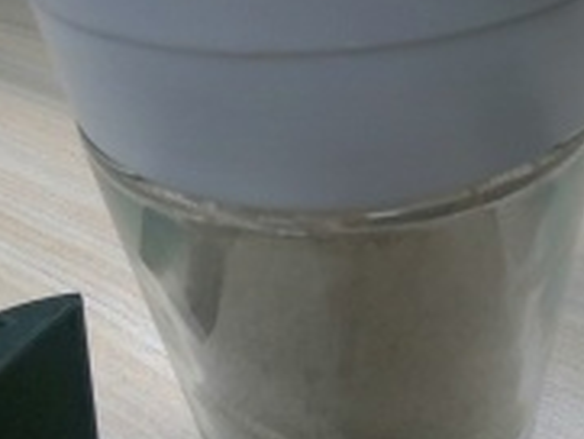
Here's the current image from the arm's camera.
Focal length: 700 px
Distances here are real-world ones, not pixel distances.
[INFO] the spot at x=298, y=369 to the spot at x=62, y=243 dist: 11.5 cm.
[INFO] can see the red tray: 0.
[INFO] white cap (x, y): x=343, y=91
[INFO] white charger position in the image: Not in the image.
